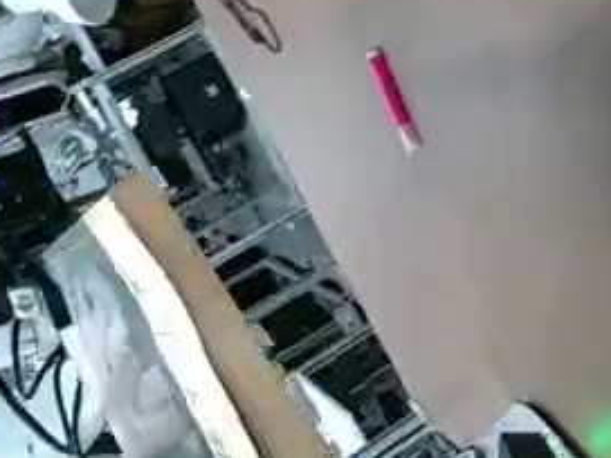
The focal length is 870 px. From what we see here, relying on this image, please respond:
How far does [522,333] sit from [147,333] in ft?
2.567

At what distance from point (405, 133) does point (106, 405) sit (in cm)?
67.6

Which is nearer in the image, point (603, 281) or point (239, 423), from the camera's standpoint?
point (239, 423)

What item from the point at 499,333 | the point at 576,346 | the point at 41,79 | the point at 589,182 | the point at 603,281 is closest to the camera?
the point at 41,79

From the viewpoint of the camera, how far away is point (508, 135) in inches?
32.64

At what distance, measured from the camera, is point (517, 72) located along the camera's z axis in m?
0.754

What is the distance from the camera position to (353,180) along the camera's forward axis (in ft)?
4.489

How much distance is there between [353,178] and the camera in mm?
1368

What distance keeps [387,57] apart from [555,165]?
0.286 meters

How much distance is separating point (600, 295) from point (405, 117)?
321mm

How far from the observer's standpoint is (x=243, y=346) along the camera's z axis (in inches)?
11.71

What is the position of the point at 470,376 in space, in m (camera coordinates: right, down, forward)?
(0.252, 0.221, 1.362)

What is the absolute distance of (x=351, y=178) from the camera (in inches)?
54.35

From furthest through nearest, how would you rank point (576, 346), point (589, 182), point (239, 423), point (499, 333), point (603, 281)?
point (499, 333) → point (576, 346) → point (603, 281) → point (589, 182) → point (239, 423)

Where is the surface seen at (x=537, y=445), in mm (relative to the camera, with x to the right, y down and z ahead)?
(35, 32, 135)

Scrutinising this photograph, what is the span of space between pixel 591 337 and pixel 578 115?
29.5 cm

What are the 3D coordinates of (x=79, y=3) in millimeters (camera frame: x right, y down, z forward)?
(-262, -262, 982)

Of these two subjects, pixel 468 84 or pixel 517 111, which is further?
pixel 468 84

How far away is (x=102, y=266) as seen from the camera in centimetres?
37.6

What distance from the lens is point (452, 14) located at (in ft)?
2.622

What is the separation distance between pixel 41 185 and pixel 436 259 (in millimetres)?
757

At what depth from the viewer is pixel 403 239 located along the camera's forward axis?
130.5 centimetres

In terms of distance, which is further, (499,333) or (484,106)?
(499,333)
